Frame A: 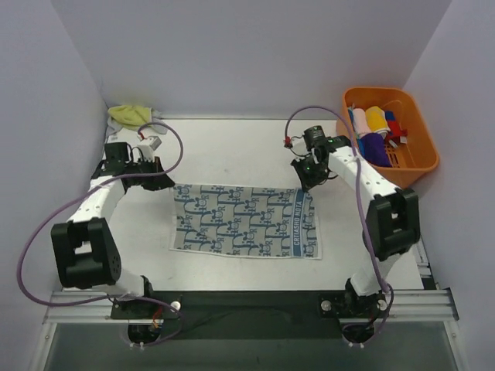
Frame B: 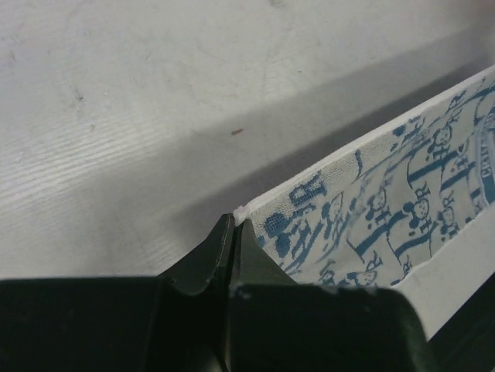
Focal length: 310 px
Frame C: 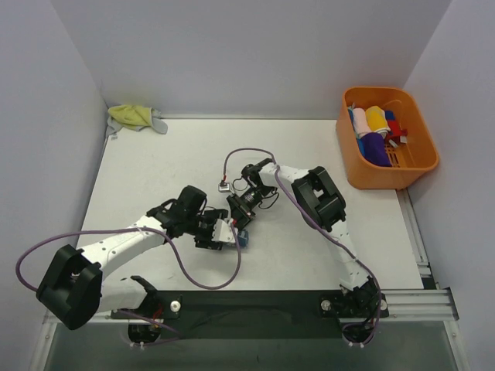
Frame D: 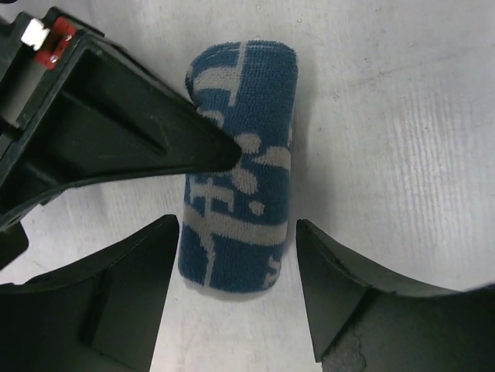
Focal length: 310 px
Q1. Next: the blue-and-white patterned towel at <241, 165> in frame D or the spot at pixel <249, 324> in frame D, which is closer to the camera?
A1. The blue-and-white patterned towel at <241, 165> in frame D

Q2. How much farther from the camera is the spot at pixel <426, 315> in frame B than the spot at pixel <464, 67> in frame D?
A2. 23.3 cm

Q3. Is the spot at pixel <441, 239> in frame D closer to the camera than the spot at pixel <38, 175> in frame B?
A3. Yes

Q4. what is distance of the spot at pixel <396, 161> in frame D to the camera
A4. 17.2 cm

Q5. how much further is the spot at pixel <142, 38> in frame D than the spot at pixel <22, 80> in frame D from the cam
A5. 8.3 cm

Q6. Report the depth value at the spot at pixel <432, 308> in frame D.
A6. 4.3 cm

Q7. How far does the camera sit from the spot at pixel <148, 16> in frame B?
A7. 23.3 cm

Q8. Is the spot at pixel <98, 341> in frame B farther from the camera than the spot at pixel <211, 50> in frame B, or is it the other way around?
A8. The spot at pixel <211, 50> in frame B

